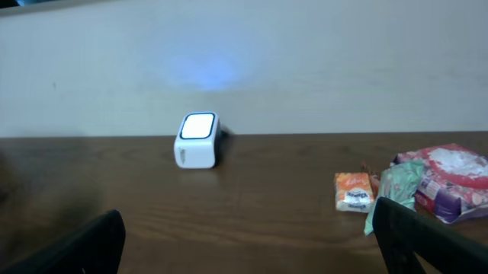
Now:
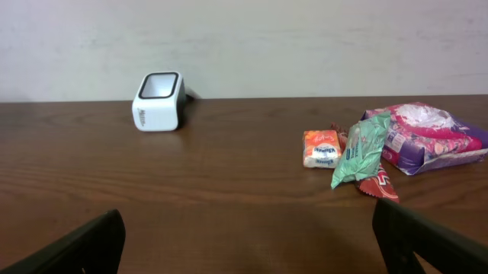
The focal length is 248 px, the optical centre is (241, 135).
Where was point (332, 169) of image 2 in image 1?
[365, 214]
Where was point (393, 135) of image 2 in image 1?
[427, 181]
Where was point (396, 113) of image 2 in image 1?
[430, 158]
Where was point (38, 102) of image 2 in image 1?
[90, 136]
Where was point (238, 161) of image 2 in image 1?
[272, 202]
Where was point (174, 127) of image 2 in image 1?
[211, 165]
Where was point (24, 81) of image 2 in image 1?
[81, 118]
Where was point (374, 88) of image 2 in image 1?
[405, 125]
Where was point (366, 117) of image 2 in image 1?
[398, 161]
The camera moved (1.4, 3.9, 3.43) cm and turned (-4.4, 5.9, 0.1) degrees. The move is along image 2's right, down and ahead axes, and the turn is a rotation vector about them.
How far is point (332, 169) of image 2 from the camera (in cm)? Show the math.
In image 1: (365, 214)
Lens distortion: small
With the camera's turn undone = (365, 214) rotated by (4.4, -5.9, -0.1) degrees = (333, 190)
Shift in y = 190 - 169 = 21 px
Pixels from centre = 190 - 135 = 55 px
Depth = (focal length · move down - pixels from centre · move ahead) / shift = (248 · 3.9 - 55 · 3.43) / 21 = (967.2 - 188.65) / 21 = 778.55 / 21 = 37.1 cm
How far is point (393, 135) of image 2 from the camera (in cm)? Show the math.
In image 1: (427, 181)
Lens distortion: small
With the camera's turn undone = (427, 181) rotated by (4.4, -5.9, -0.1) degrees = (388, 159)
Shift in y = 159 - 135 = 24 px
Pixels from centre = 159 - 135 = 24 px
Depth = (focal length · move down - pixels from centre · move ahead) / shift = (248 · 3.9 - 24 · 3.43) / 24 = (967.2 - 82.32) / 24 = 884.88 / 24 = 36.9 cm
